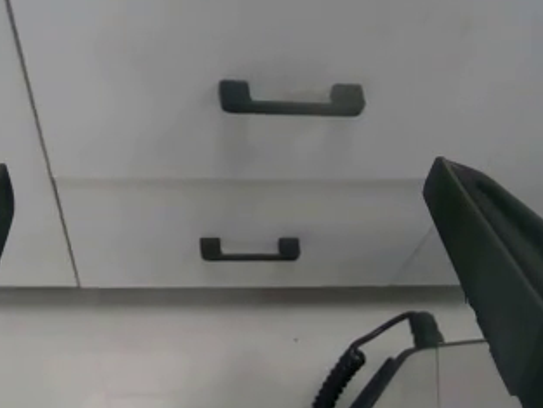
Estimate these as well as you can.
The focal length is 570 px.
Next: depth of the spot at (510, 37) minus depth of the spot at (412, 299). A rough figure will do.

-39cm.

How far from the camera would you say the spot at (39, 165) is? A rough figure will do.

45cm.

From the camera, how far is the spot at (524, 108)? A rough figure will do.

47cm.

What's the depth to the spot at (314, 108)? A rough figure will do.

41cm.

